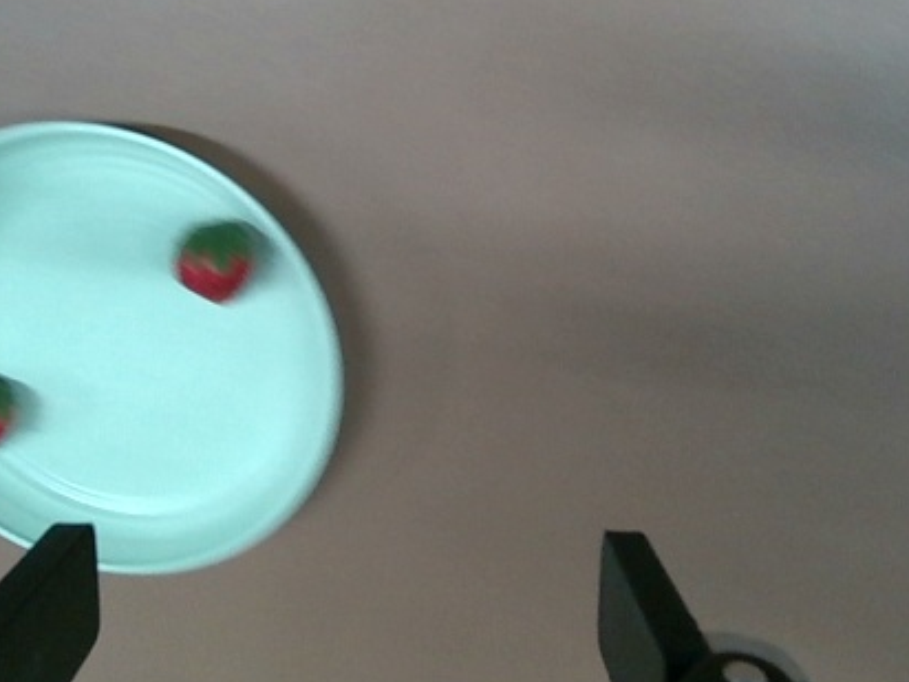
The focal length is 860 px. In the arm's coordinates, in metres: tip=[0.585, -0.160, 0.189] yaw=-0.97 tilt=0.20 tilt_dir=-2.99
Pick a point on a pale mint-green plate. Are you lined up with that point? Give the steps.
Pale mint-green plate: at (133, 513)
Going straight down, the gripper lands at: (419, 284)
Gap right in the image ≈ -0.131 m
Gap up in the image ≈ -0.108 m
Image right, in the arm's axes = (cos(yaw), sin(yaw)) = (cos(-0.97), sin(-0.97)) = (0.565, -0.825)
Image up, in the arm's axes = (-sin(yaw), cos(yaw)) = (0.825, 0.565)
Move = gap right × image right + gap up × image up = -0.131 × (0.565, -0.825) + (-0.108) × (0.825, 0.565) = (-0.163, 0.047) m
Goal = tip + move = (0.585, -0.160) + (-0.163, 0.047) = (0.422, -0.113) m
Distance to move = √((-0.163)² + 0.047²) = 0.170 m
Lined up (within 0.02 m)? 0.170 ≥ 0.02, so no
